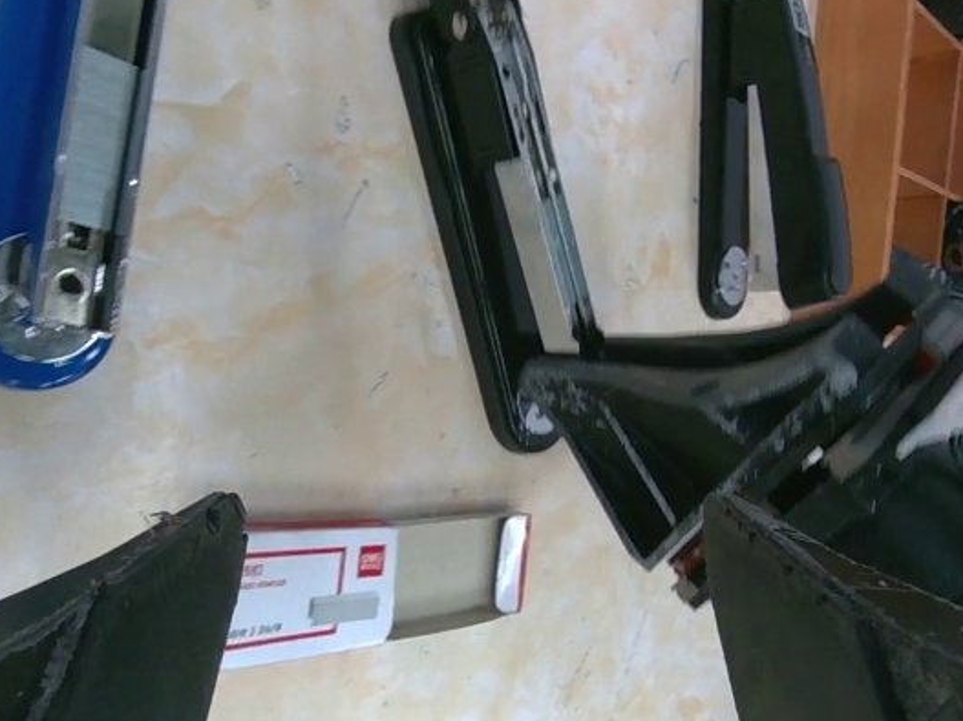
the blue stapler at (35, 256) depth estimate ... 157 millimeters
L/R of the blue stapler w.r.t. gripper ... Left
